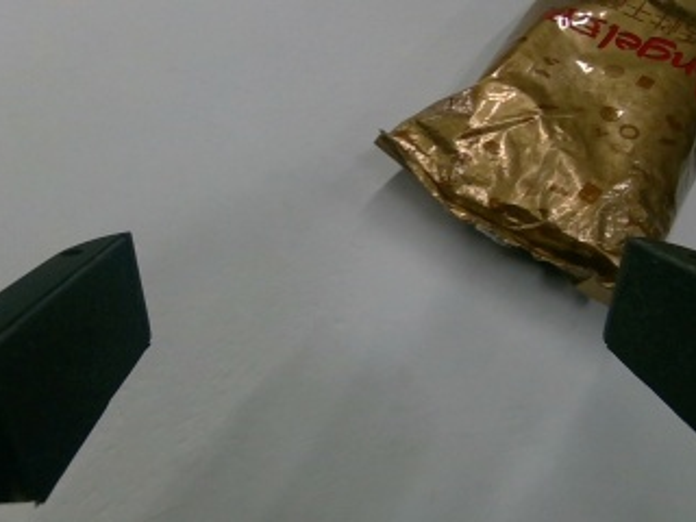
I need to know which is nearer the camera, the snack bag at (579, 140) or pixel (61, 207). The snack bag at (579, 140)
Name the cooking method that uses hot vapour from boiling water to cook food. Steaming
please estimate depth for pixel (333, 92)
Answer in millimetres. 201 mm
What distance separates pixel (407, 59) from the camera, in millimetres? 211 mm
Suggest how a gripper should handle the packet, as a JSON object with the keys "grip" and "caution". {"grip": "close gently around the middle of the packet", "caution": "avoid squeezing hard, as the contents may be crushed"}
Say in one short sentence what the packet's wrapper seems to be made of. It seems to be made of thin, shiny plastic or foil.
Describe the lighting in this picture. Dim, with soft shadows
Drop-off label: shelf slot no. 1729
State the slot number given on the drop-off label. Slot no. 1729
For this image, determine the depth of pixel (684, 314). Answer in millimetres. 75 mm
